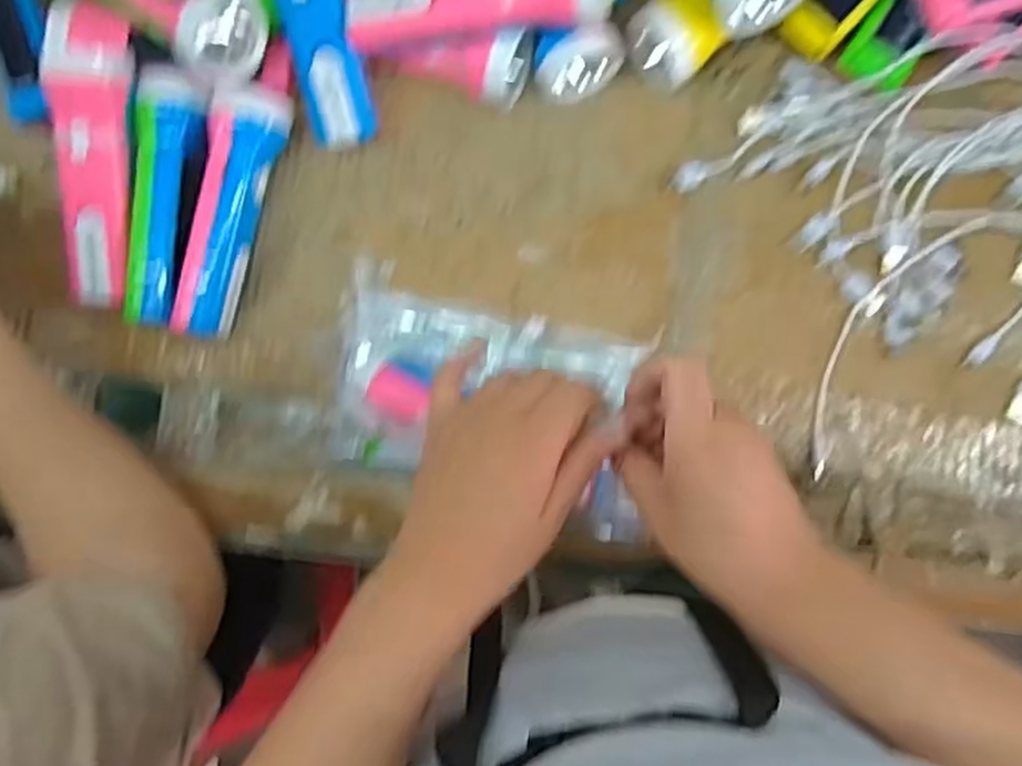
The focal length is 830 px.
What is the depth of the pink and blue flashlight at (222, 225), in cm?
55.8
